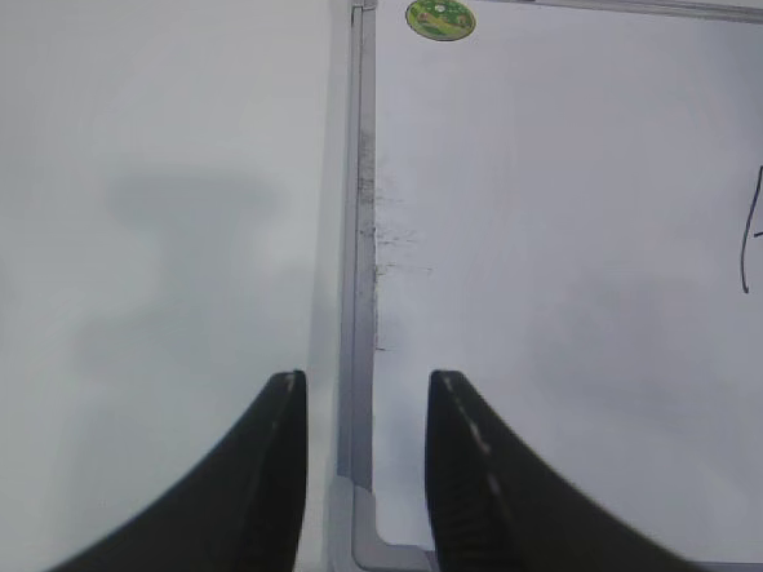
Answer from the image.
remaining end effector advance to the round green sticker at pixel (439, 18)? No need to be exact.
43 cm

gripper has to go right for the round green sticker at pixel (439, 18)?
yes

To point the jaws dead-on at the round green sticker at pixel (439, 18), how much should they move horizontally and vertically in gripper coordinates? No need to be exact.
6 cm to the right, 7 cm up

